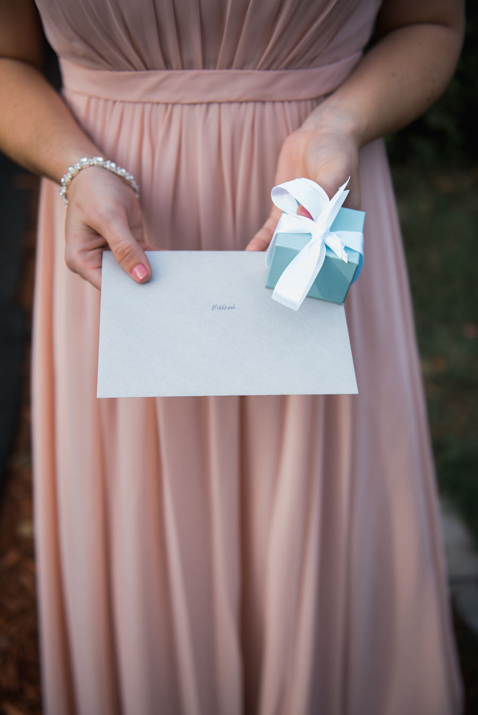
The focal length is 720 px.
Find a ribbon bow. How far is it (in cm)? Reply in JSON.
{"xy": [317, 231], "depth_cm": 52.1}
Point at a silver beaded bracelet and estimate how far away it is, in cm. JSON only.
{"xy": [95, 164], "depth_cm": 58.7}
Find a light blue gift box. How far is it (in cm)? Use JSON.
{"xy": [332, 263], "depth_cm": 52.0}
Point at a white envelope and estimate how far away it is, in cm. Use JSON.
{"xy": [215, 332], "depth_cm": 53.4}
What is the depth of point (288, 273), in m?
0.521
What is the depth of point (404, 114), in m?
0.658
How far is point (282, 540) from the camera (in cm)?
68.5
